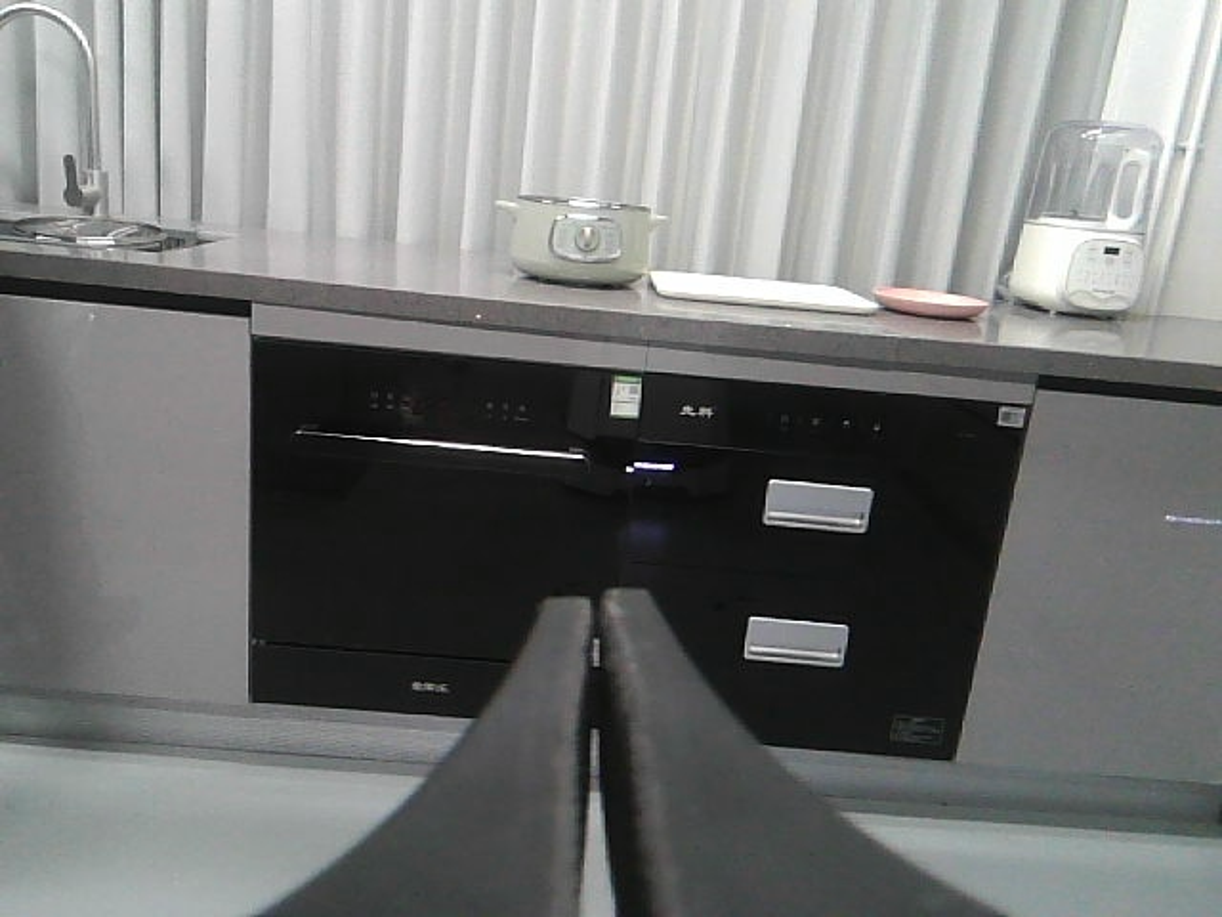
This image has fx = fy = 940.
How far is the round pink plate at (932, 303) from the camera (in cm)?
155.8
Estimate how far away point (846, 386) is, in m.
1.439
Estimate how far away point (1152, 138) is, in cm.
179.3
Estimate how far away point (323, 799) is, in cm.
153.3
